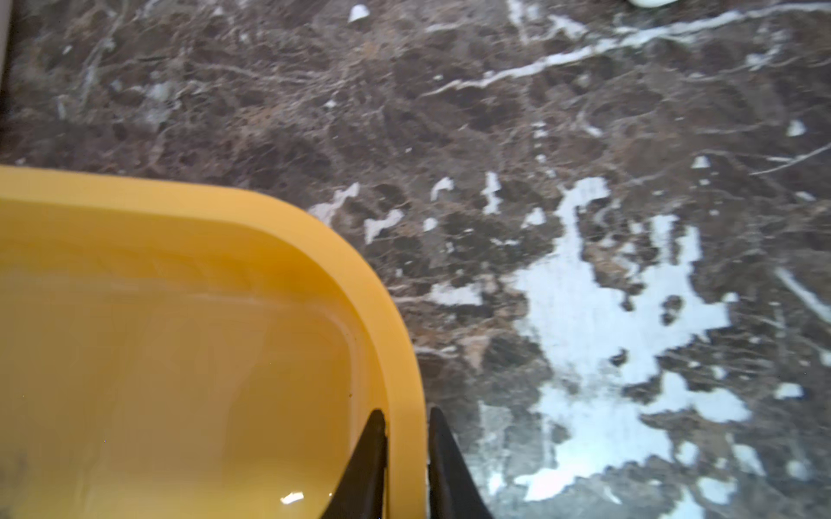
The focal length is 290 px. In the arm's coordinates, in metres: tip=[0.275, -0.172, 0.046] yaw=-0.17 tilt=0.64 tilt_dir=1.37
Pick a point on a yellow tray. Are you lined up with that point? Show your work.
Yellow tray: pixel (206, 348)
Spot straight below the gripper: (407, 422)
Gap right in the picture ≈ -0.088 m
Gap up in the picture ≈ 0.019 m
Picture right, in the arm's axes = (cos(yaw), sin(yaw)) = (cos(-0.17), sin(-0.17)) = (0.986, -0.169)
Picture up, in the arm's axes = (-sin(yaw), cos(yaw)) = (0.169, 0.986)
Move = gap right × picture right + gap up × picture up = -0.088 × (0.986, -0.169) + 0.019 × (0.169, 0.986) = (-0.084, 0.034) m
Goal = tip + move = (0.275, -0.172) + (-0.084, 0.034) = (0.191, -0.138) m
Distance to move = √((-0.084)² + 0.034²) = 0.091 m
Lined up (within 0.02 m)? 0.091 ≥ 0.02, so no
